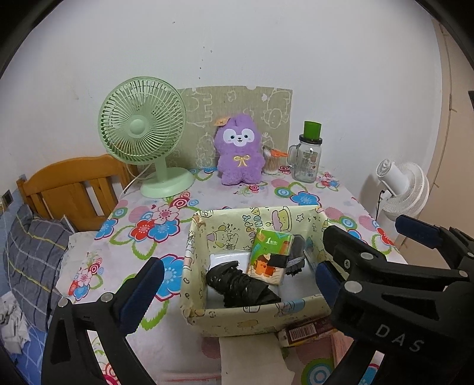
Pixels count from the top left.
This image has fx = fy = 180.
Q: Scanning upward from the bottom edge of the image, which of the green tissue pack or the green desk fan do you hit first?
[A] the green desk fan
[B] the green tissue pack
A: B
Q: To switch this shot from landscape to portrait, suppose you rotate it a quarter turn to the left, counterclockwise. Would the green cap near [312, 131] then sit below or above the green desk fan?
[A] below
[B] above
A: B
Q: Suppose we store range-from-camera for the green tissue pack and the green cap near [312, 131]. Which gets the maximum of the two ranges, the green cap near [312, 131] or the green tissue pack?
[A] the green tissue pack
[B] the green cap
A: B
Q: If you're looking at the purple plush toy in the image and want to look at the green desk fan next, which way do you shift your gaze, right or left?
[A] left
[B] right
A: A
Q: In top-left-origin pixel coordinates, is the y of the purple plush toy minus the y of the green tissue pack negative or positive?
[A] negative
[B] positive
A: A
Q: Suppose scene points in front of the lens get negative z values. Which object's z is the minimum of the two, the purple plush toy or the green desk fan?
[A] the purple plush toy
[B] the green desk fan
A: A
